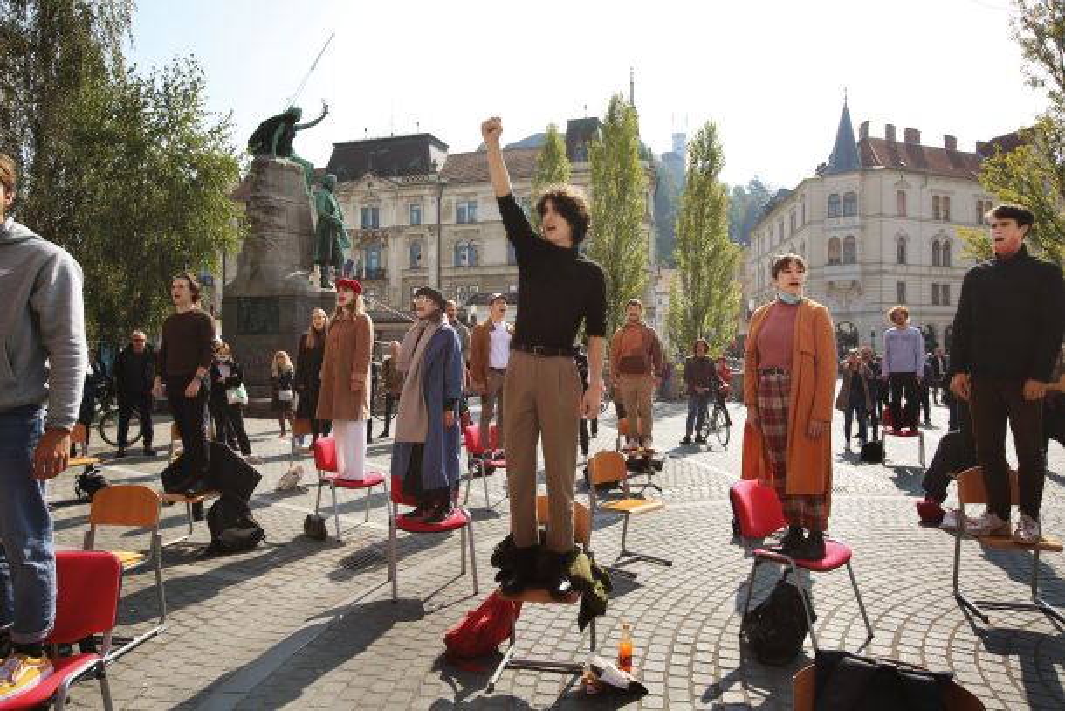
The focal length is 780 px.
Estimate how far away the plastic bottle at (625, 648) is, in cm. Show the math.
Edges: (625, 623), (625, 671)
Real size ≈ 24.1 cm
Size in pixels = 671 − 623 = 48 px
Depth = focal length × real size ÷ size in pixels = 780 × 24.1 ÷ 48 = 391.6 cm
